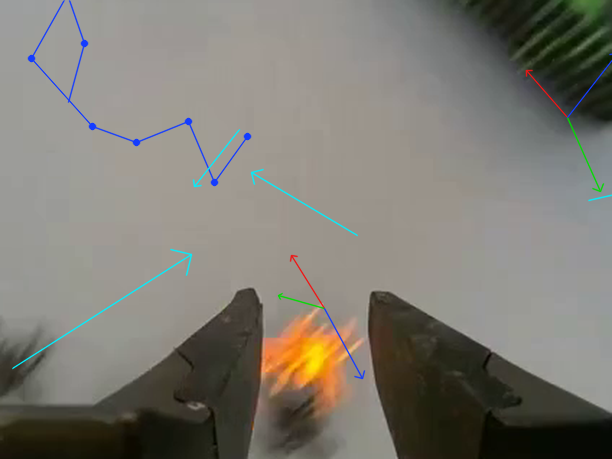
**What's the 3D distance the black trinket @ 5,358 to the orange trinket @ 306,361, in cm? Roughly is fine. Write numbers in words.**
Eleven centimetres

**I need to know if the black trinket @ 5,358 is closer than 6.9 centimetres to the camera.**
No

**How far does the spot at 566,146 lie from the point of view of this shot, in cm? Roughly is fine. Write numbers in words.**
Twenty-four centimetres

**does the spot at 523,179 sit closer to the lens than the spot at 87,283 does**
No

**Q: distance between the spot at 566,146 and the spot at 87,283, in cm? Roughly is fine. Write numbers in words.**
Twenty-three centimetres

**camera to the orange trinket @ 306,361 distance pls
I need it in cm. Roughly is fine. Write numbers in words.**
Eighteen centimetres

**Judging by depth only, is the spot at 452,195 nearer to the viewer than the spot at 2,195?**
No

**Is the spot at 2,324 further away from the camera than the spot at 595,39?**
No

